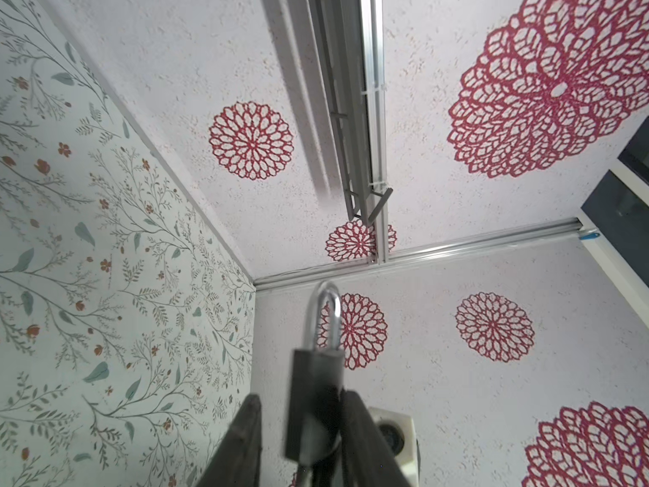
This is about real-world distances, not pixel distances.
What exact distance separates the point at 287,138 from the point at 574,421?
80.6 centimetres

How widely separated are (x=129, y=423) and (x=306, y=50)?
22.57 inches

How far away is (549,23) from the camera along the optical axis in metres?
0.466

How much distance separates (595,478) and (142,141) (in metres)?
1.019

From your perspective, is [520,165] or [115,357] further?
[520,165]

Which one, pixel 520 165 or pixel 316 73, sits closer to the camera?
pixel 316 73

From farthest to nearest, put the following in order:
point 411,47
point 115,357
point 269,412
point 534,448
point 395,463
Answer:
1. point 269,412
2. point 534,448
3. point 411,47
4. point 115,357
5. point 395,463

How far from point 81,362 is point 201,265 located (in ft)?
0.973

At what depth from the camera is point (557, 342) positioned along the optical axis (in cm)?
71.0

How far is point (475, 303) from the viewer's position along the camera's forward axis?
2.603ft

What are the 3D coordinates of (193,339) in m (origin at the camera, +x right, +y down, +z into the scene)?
(-0.249, 0.170, 0.520)

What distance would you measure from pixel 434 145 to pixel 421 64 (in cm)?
16.7

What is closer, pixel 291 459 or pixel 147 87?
pixel 291 459

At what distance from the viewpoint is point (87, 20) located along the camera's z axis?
0.389 metres

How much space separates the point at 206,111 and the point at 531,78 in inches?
23.05

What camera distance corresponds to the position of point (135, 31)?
40.9cm

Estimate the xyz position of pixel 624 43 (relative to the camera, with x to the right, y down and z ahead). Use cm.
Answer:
(48.7, -30.5, 50.3)

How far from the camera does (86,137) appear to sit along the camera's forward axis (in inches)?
14.40

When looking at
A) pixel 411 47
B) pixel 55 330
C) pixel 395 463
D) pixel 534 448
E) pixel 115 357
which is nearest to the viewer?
pixel 395 463

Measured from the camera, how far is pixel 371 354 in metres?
0.770

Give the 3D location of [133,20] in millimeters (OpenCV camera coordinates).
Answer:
(-282, -309, 399)

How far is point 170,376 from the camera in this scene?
0.444 m

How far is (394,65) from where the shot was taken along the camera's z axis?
48.6cm
